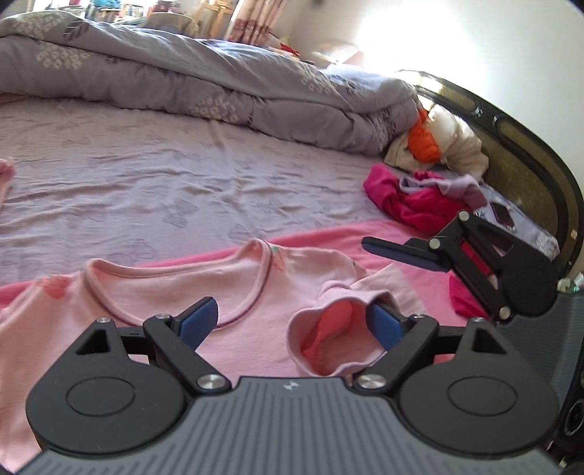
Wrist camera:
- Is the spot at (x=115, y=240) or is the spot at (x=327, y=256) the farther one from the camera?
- the spot at (x=327, y=256)
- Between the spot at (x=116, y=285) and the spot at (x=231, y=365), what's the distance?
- 0.116 meters
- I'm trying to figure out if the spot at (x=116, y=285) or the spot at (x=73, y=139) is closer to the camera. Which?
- the spot at (x=116, y=285)
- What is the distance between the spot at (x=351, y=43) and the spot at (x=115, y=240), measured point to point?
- 2.030 meters
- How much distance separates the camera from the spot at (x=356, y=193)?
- 0.656 meters
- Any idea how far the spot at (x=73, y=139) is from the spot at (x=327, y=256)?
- 0.475 meters
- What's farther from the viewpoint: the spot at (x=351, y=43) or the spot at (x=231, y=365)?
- the spot at (x=351, y=43)
